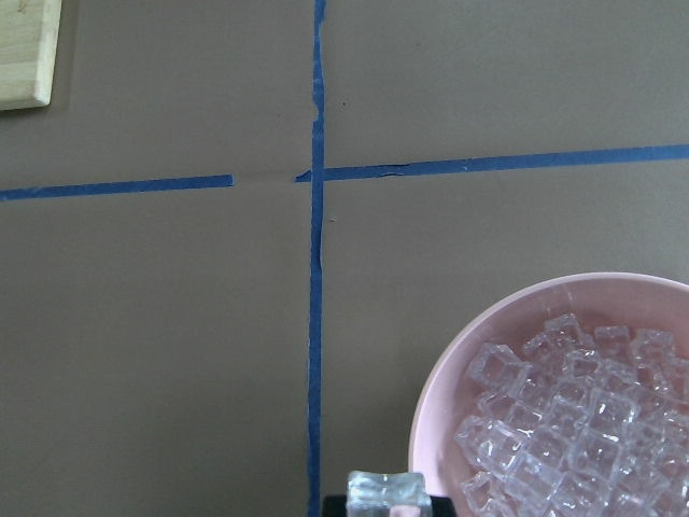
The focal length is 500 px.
In the actual world, the spot at pixel (x=658, y=481) is how far from the spot at pixel (x=357, y=205), in m?
0.260m
For my depth test, please say which of the spot at pixel (x=450, y=415) and the spot at pixel (x=285, y=176) is the farther object.
The spot at pixel (x=285, y=176)
What's the depth to the spot at pixel (x=357, y=205), in m?
0.387m
For this image, determine the depth of the spot at pixel (x=449, y=182). Report lengths in m.
0.376m
Can you see whether the spot at pixel (x=658, y=481) or the spot at pixel (x=27, y=387) is farther from the camera?
The spot at pixel (x=27, y=387)
the camera and the spot at pixel (x=79, y=476) less than 0.6m apart?
Yes
Judging from the image, how far is the spot at pixel (x=79, y=476) from the spot at pixel (x=285, y=176), in m?
0.296m
